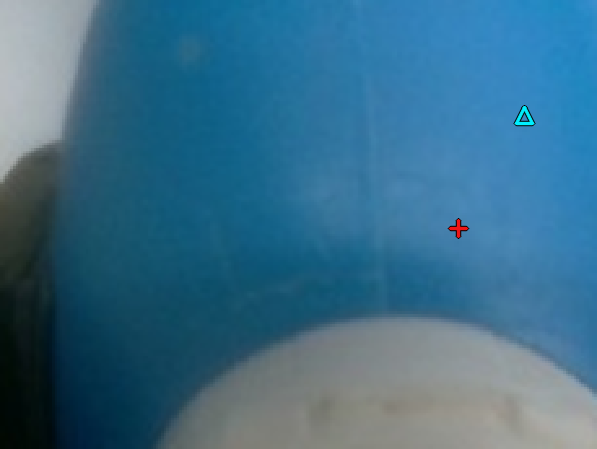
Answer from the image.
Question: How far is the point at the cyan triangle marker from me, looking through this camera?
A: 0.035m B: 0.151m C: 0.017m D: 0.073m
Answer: D

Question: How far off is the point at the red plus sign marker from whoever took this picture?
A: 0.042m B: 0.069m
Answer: B

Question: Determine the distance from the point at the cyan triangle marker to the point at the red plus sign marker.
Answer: 0.012m

